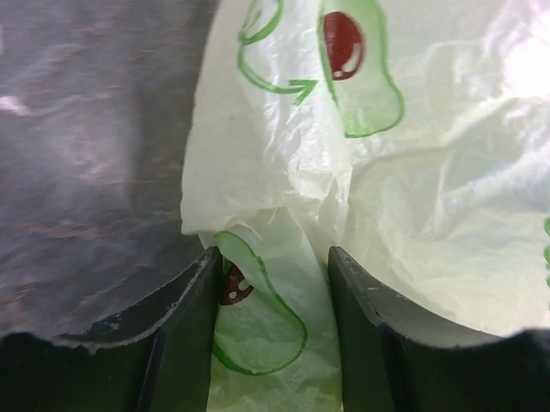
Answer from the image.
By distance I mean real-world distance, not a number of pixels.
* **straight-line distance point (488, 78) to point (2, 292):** 8.9 in
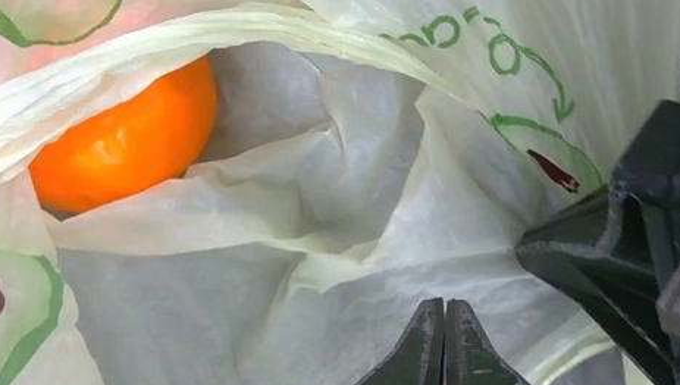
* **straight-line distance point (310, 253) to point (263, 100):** 2.5 in
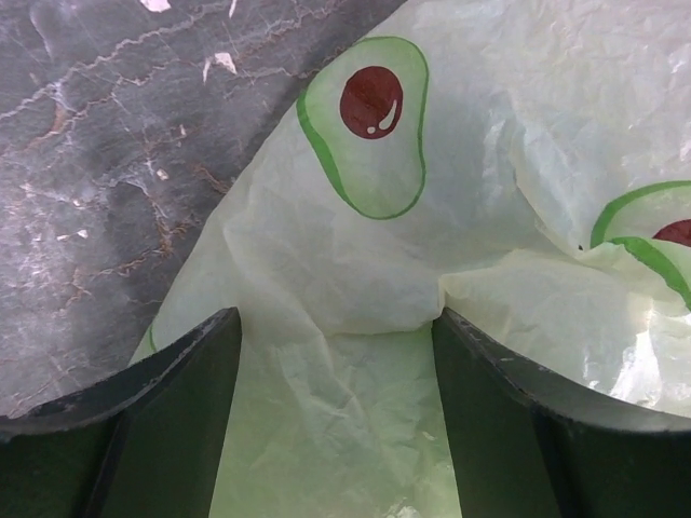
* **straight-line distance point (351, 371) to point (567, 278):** 3.1 in
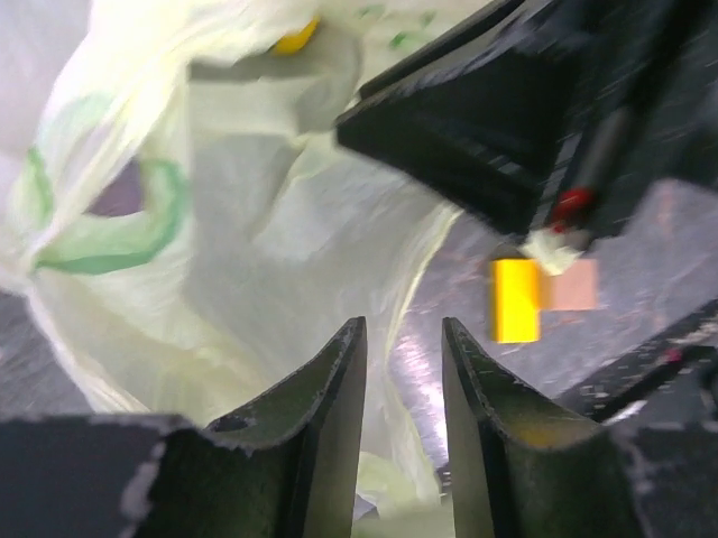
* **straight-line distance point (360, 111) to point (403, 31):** 3.8 in
